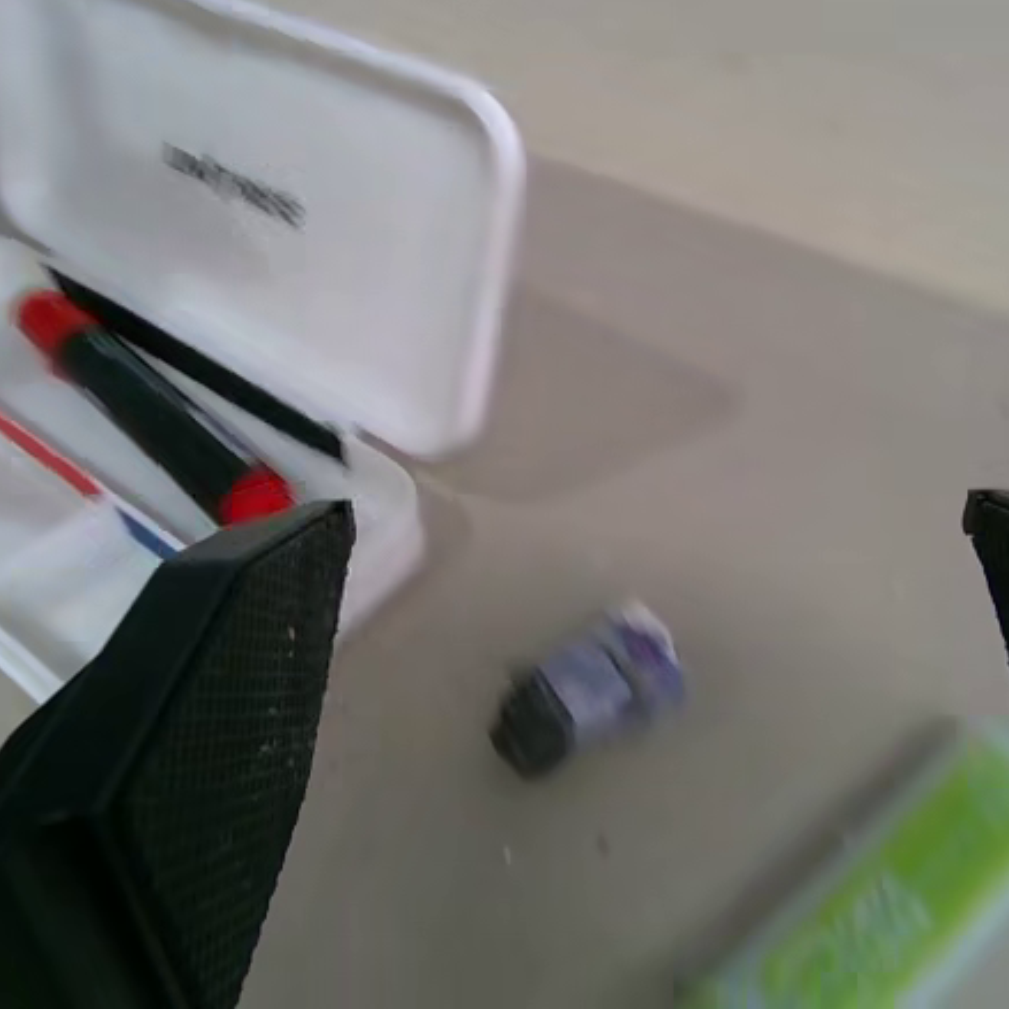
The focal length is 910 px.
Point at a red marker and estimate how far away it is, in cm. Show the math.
Pixel: (214, 467)
Opposite edges: (127, 435), (171, 386)
Size in pixels = √((171 − 127)² + (435 − 386)²) = 66 px
Real size ≈ 1.7 cm
Depth = focal length × real size / size in pixels = 910 × 1.7 / 66 = 23.4 cm
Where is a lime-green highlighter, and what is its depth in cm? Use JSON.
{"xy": [888, 922], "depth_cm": 14.6}
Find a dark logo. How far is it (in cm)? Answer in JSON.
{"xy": [203, 168], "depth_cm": 24.0}
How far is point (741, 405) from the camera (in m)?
0.265
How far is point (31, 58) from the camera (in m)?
0.262
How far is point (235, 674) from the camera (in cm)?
7.2
